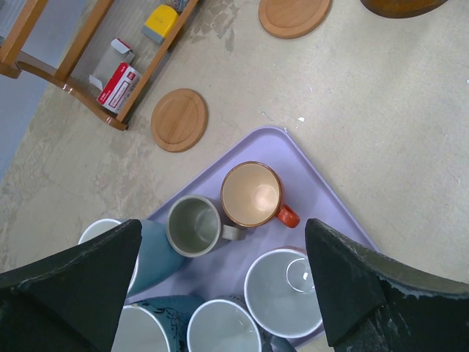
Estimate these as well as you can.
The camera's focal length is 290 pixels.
1. What direction, left or right, puts the gripper in line with the copper-orange cup near (251, 193)?
Right.
2. Can you tell how far the copper-orange cup near (251, 193) is from the camera? Give it in meters.
About 0.317 metres.
3. Is the target, the lavender tray near (308, 158), left or right of where the fingers are?
Right.
4. my fingertips and the grey-green cup near (192, 226): how far apart? Give it in meters.
About 0.206 metres.
5. What is the remaining forward travel for the fingers to reach the lavender tray near (308, 158)? Give it in meters.
About 0.152 metres.
